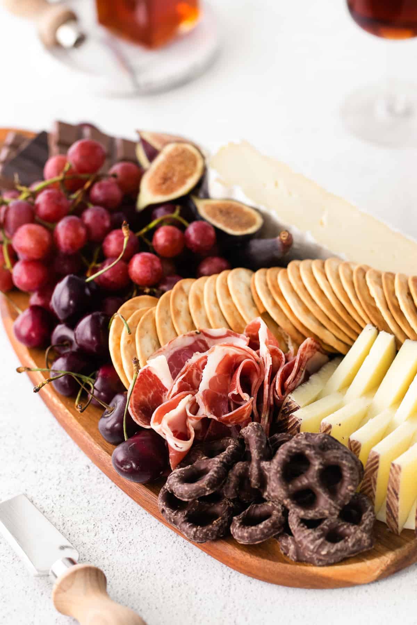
From the image, estimate how long the halved fig at (229, 217) really is.
=> 42 millimetres
Camera distance of the halved fig at (229, 217)?
=> 580 millimetres
Could you tell me the width of the dark cherry at (141, 457)?
=> 26 millimetres
the depth at the folded cured meat slice at (195, 346)?
=> 501 millimetres
What's the as-the-crow-flies distance from the halved fig at (229, 217) to the folded cured meat slice at (195, 346)?
=> 107 millimetres
